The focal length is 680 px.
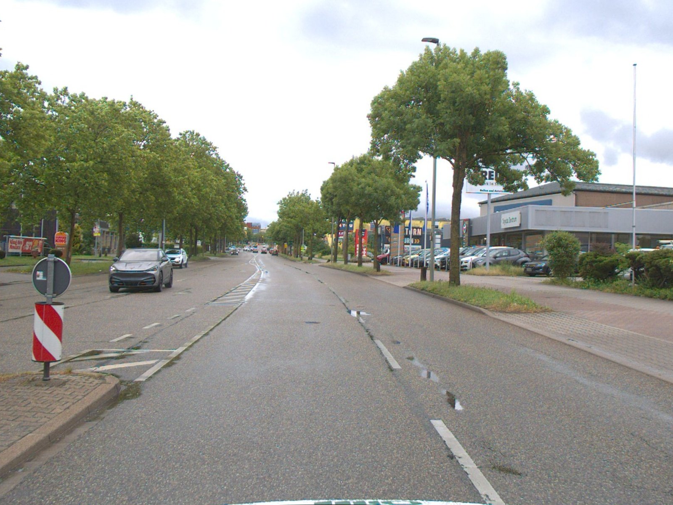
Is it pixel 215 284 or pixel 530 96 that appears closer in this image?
pixel 530 96

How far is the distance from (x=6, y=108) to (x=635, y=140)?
79.9 ft

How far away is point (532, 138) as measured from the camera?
22.4 metres

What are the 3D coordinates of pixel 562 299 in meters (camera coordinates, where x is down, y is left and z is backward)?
(1.42, -7.16, -21.61)

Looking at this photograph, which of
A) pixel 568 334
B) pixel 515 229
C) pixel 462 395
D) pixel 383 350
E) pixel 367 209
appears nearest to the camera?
pixel 462 395

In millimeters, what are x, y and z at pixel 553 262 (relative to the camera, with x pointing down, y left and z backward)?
(449, -9936, -31196)

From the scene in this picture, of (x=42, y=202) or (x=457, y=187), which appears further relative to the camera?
(x=42, y=202)

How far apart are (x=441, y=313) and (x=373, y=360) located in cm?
798

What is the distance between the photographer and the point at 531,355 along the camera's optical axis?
10606 mm

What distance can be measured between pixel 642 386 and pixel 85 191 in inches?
1408

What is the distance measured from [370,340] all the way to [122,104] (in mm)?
36890

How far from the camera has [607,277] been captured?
2801 centimetres

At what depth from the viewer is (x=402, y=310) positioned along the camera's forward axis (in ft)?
61.6

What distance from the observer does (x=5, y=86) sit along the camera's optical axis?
2522 cm

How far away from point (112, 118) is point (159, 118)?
51.0 ft

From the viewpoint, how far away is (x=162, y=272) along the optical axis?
2565 cm

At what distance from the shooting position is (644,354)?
416 inches

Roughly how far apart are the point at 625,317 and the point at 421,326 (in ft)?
16.3

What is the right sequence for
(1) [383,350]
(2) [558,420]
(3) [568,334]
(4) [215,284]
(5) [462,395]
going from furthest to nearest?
(4) [215,284] → (3) [568,334] → (1) [383,350] → (5) [462,395] → (2) [558,420]

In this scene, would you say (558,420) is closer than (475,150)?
Yes

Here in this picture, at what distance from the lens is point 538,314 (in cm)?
1656

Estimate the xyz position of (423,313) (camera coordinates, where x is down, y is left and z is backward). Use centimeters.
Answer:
(152, -228, -1789)

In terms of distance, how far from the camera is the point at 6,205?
40333 millimetres
